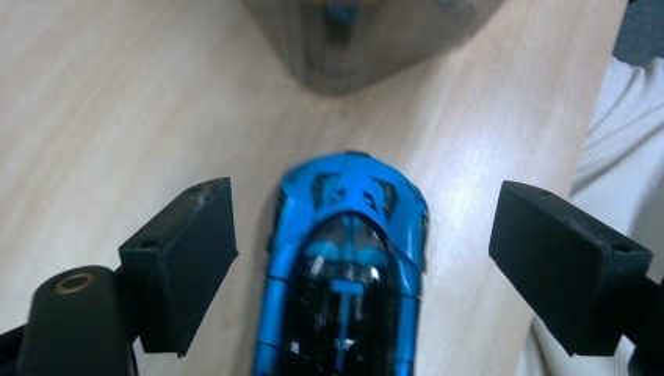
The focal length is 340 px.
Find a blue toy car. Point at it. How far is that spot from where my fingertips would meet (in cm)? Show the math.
Where the fingertips would meet: pixel (361, 210), depth ≈ 11.4 cm
Blue toy car: pixel (337, 329), depth ≈ 12.6 cm
Ahead = object depth - fingertip depth = 12.6 - 11.4 = 1.2 cm
Right of the fingertips ≈ -0.8 cm
Down from the fingertips ≈ 4.5 cm
Straight-line distance = √(ahead² + right² + down²) = √(1.2² + (-0.8)² + 4.5²) = 4.7 cm
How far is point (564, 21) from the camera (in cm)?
21.1
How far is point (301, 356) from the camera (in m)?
0.126
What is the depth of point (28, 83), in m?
0.177
